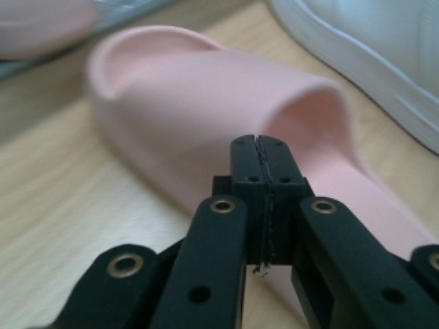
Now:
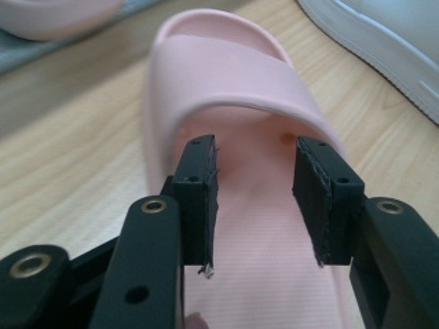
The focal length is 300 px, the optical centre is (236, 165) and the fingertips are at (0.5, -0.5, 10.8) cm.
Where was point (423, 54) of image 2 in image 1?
[398, 69]
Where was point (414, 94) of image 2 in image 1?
[392, 108]
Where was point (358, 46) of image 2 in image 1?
[336, 61]
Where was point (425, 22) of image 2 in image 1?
[398, 39]
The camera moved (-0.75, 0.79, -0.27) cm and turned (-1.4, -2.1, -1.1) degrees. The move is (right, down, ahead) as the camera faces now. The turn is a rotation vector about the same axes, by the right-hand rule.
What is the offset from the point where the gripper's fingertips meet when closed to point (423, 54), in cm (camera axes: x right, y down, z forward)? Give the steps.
Same point in image 1: (398, 69)
Lens distortion: small
Without the rotation = (398, 69) rotated by (1.4, 2.1, 1.1) degrees = (416, 62)
Shift in y = 62 - 54 = 8 px, too small to triangulate
Depth ≈ 22.7 cm
Right of the camera ≈ 14.3 cm
Down from the camera ≈ -8.5 cm
From the fingertips = (right, down, depth) - fingertips = (14.3, -8.5, 22.7) - (0.5, -0.5, 10.8) = (13.8, -8.0, 11.9) cm
Would closing now pinch that exact spot? no
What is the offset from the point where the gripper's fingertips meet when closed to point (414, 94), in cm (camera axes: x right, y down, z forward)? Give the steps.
Same point in image 1: (392, 108)
Lens distortion: small
Without the rotation = (392, 108) rotated by (1.4, 2.1, 1.1) degrees = (408, 102)
Shift in y = 102 - 94 = 8 px, too small to triangulate
Depth ≈ 24.6 cm
Right of the camera ≈ 14.8 cm
Down from the camera ≈ -5.9 cm
From the fingertips = (right, down, depth) - fingertips = (14.8, -5.9, 24.6) - (0.5, -0.5, 10.8) = (14.3, -5.4, 13.8) cm
Would closing now pinch that exact spot? no
